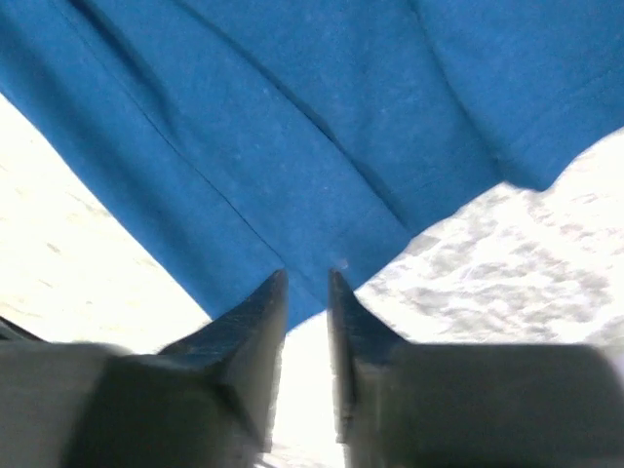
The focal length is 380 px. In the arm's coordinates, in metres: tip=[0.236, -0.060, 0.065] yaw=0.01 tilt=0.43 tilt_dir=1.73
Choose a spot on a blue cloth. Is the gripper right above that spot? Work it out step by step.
Blue cloth: at (258, 136)
Going straight down, the gripper lands at: (317, 222)
Error right in the image: about -0.028 m
Error up in the image: about 0.043 m
Image right, in the arm's axes = (cos(yaw), sin(yaw)) = (cos(0.01), sin(0.01)) = (1.000, 0.010)
Image up, in the arm's axes = (-sin(yaw), cos(yaw)) = (-0.010, 1.000)
Move = error right * image right + error up * image up = -0.028 * (1.000, 0.010) + 0.043 * (-0.010, 1.000) = (-0.028, 0.043) m
Goal = tip + move = (0.236, -0.060) + (-0.028, 0.043) = (0.208, -0.017) m
Length of the move = sqrt((-0.028)^2 + 0.043^2) = 0.051 m
Lined up (within 0.02 m)? 0.051 >= 0.02, so no
